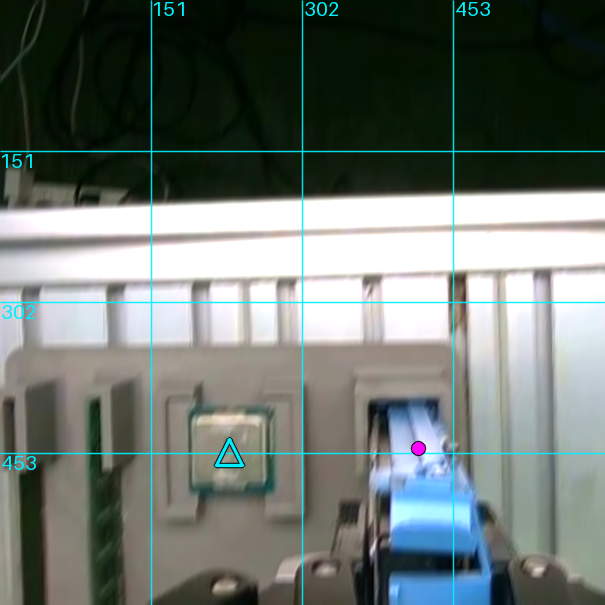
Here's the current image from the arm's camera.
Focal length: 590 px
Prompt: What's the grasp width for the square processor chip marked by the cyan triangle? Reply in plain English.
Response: Close to 1.4 in.

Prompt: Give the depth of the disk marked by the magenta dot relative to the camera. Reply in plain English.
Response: The disk marked by the magenta dot sits about 6.8 in away.

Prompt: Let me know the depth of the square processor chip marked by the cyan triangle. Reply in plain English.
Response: 9.9 in.

